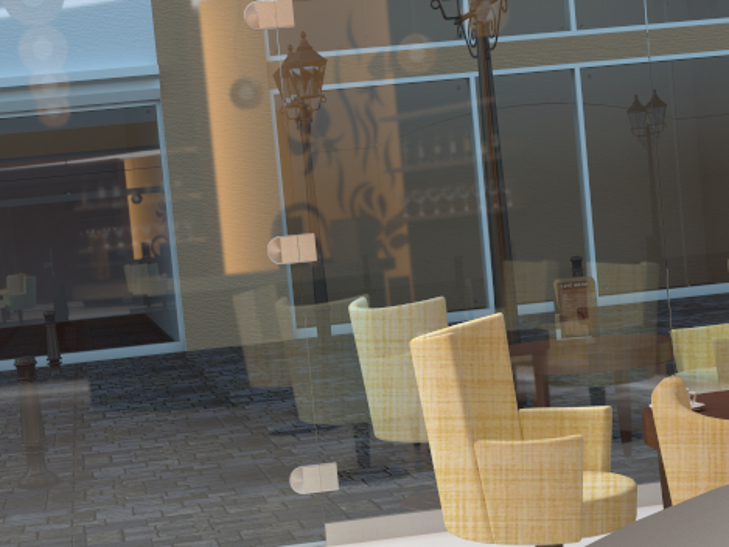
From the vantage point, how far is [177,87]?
5.81m

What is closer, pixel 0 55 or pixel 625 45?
pixel 0 55

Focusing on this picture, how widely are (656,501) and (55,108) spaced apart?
3.16 meters

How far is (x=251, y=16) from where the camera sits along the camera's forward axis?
5864mm

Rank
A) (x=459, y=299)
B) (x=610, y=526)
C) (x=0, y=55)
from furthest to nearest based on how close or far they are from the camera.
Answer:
(x=459, y=299) > (x=0, y=55) > (x=610, y=526)

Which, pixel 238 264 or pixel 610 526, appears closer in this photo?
pixel 610 526

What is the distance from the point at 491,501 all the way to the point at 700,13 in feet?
9.62

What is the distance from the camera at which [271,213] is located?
232 inches

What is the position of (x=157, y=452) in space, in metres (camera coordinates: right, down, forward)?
(-0.88, 0.77, 5.81)

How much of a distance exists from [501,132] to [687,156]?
0.86m

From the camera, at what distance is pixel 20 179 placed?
5.68m

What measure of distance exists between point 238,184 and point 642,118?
182cm

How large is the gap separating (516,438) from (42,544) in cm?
215

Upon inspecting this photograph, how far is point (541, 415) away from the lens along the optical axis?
15.9ft

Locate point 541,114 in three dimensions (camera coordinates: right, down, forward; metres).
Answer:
(0.77, -0.69, 6.14)

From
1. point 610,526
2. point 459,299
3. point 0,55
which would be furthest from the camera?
point 459,299

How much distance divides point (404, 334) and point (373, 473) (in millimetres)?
618

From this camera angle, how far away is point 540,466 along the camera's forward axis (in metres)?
4.20

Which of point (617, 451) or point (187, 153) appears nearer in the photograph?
point (187, 153)

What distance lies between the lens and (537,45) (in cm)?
613

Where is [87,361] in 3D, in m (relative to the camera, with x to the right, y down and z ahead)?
(-1.17, 0.37, 5.75)

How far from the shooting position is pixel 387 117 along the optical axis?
19.7ft

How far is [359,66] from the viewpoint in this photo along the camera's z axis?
597cm
